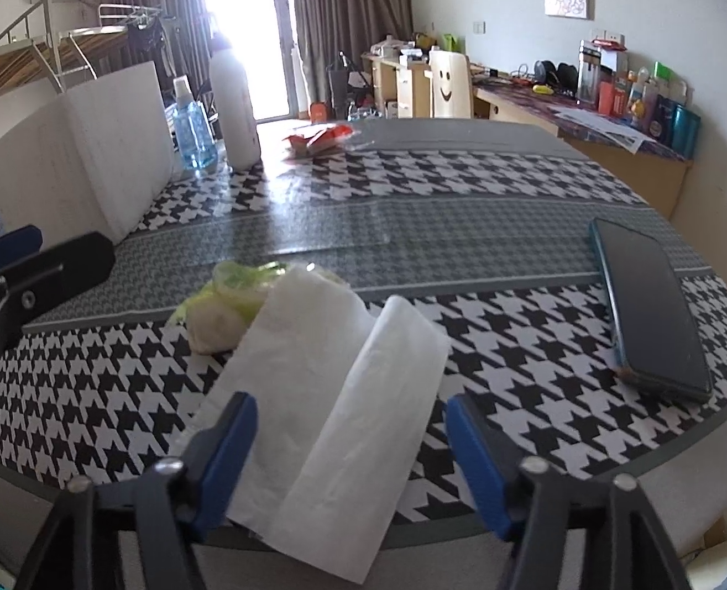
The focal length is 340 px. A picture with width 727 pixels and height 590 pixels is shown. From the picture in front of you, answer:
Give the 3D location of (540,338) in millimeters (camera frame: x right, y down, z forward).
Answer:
(90, 21, 154)

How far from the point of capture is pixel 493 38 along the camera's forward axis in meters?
1.42

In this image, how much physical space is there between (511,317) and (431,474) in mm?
93

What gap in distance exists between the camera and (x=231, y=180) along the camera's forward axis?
32.0 cm

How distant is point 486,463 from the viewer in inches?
2.90

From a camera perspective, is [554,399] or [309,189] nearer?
[554,399]

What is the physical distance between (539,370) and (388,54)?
2.67 metres

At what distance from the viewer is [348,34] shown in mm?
2672

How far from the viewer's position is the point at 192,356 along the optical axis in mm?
156

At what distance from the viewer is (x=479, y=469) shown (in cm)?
7.7

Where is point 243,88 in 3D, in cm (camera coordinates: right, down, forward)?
(-12.1, -21.6, 28.7)

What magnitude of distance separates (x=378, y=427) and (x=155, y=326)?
146mm

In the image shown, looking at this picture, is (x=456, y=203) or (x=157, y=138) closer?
(x=456, y=203)

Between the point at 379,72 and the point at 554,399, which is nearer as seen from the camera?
the point at 554,399

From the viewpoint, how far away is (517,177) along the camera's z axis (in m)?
0.30

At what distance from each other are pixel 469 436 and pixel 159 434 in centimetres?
12.9

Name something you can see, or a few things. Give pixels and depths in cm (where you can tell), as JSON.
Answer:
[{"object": "tissue packet", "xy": [223, 303], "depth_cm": 14.7}, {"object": "foam box", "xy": [85, 154], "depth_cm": 18.6}, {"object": "phone", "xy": [649, 309]}]

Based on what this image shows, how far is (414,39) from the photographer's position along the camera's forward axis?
2192 millimetres
